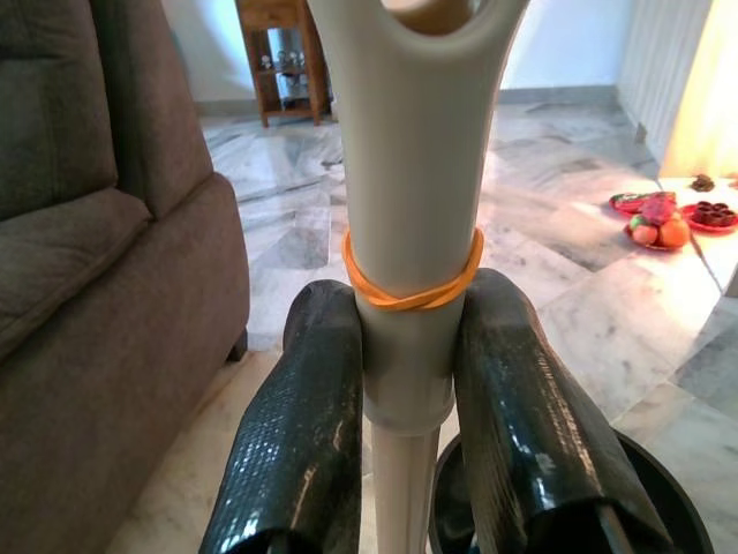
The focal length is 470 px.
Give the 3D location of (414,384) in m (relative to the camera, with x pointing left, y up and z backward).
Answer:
(-0.008, -0.022, -0.093)

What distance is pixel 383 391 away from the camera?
0.10 meters

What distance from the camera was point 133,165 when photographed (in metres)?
0.79

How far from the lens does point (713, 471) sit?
81.6 centimetres

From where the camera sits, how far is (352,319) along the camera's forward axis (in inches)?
3.30

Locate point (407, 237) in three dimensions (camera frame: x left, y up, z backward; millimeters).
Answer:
(-5, 6, -69)

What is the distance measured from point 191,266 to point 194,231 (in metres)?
0.06

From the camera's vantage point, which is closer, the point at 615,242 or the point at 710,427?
the point at 710,427

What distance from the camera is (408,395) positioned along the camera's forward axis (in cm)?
9.6

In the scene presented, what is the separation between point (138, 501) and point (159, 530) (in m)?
0.08

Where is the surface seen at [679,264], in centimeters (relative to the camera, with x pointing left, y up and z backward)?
(-83.6, 3.0, -127.2)

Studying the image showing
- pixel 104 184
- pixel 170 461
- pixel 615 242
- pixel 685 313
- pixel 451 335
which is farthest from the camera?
pixel 615 242

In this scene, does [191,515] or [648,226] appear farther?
[648,226]

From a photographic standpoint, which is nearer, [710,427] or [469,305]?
[469,305]

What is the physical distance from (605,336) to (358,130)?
116.9 centimetres

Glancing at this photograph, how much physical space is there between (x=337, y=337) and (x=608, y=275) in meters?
1.35

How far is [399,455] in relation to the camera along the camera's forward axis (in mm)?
115

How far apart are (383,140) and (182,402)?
89.6 centimetres

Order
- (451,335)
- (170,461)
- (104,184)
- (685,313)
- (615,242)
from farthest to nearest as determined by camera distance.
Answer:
(615,242)
(685,313)
(170,461)
(104,184)
(451,335)

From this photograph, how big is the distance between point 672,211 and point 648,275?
0.21 m

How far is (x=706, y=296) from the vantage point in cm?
116.3

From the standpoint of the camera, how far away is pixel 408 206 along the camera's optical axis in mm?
66

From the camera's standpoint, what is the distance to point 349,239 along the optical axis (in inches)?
3.09
